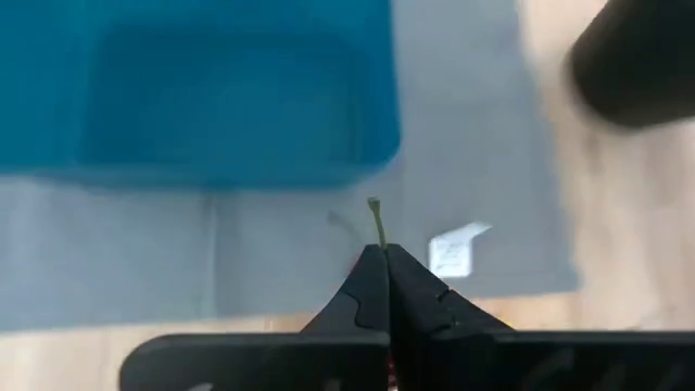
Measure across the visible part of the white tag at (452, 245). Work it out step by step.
True size ≈ 2.7 cm
Endpoints: (433, 237), (472, 254)
Size in the image = √((472 − 433)² + (254 − 237)²) = 43 px
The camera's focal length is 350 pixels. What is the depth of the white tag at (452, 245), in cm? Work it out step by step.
Distance = focal length × true size ÷ size in the image = 350 × 2.7 ÷ 43 = 22.0 cm
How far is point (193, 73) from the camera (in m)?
0.230
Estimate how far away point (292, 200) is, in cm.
21.9
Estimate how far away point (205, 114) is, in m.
0.224
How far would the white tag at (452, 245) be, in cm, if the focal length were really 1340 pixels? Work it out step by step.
Distance = focal length × true size ÷ size in the image = 1340 × 2.7 ÷ 43 = 84.1 cm
